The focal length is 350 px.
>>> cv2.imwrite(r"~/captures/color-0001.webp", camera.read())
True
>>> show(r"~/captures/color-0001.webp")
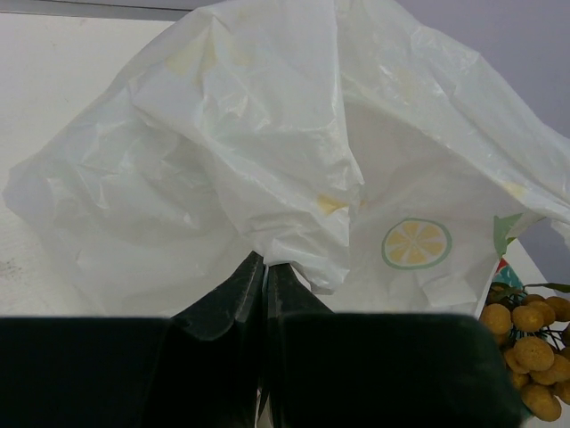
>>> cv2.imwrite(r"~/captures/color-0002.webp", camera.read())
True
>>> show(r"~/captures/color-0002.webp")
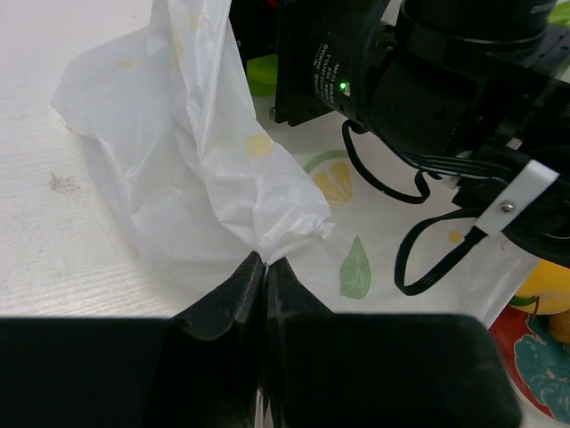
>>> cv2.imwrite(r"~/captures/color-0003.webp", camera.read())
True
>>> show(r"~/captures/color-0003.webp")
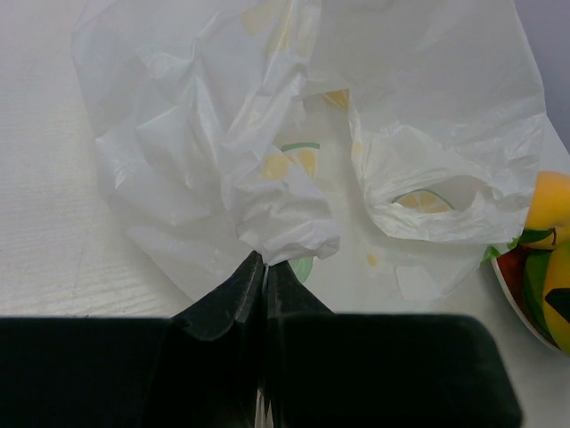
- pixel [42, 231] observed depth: 0.235 m
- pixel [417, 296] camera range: 0.333 m
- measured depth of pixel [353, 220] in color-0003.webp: 0.333 m
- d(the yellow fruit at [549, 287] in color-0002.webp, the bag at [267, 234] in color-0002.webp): 0.277 m
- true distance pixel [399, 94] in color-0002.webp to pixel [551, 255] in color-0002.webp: 0.098 m
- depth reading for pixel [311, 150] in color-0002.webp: 0.322 m
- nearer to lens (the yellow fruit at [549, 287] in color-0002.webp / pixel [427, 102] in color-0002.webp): pixel [427, 102] in color-0002.webp
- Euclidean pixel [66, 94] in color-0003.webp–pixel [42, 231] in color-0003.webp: 0.118 m
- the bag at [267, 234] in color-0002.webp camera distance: 0.129 m
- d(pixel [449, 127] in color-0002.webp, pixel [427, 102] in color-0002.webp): 0.016 m
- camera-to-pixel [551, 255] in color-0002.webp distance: 0.142 m
